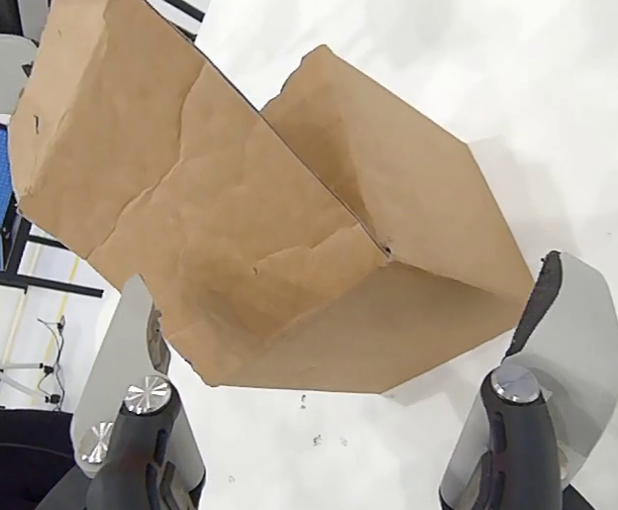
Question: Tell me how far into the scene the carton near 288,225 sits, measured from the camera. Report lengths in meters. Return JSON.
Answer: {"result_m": 0.121}

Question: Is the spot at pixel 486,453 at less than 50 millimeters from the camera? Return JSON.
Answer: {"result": false}

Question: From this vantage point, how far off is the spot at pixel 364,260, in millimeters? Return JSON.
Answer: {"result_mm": 112}

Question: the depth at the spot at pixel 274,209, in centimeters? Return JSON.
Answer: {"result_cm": 12.2}

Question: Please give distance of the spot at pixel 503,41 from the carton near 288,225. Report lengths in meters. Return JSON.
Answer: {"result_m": 0.135}

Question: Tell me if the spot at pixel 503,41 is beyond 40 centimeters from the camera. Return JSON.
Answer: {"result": false}

